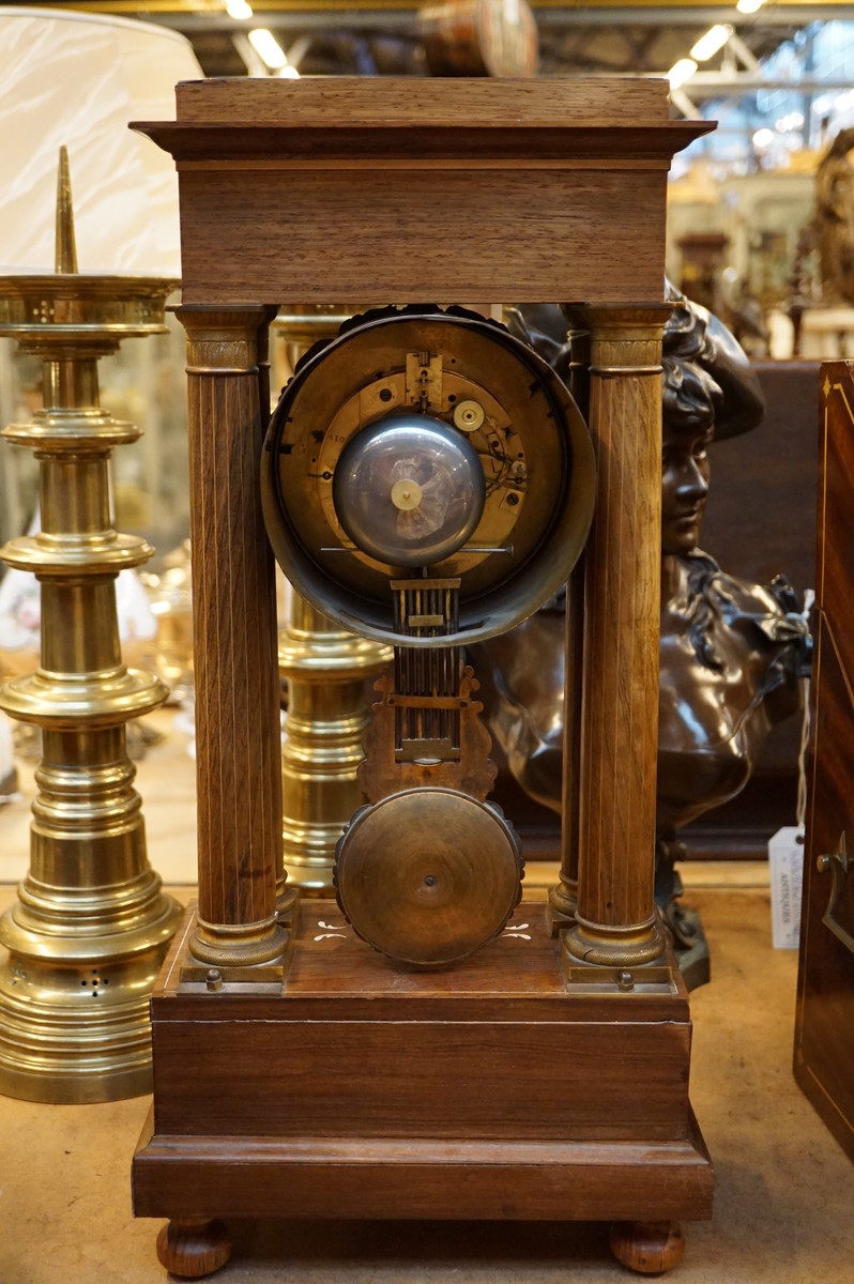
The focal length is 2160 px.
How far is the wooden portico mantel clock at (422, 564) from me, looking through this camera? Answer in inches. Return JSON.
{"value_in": 34.3}
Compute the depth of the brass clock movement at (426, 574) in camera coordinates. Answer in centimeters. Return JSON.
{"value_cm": 89.3}
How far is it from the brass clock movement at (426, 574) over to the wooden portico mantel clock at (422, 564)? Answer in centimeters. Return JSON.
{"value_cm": 2.2}
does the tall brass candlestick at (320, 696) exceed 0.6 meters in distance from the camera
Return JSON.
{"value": true}
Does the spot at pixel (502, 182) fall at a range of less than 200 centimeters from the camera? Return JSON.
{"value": true}
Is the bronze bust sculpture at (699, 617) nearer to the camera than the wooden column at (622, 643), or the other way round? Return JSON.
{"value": "wooden column"}
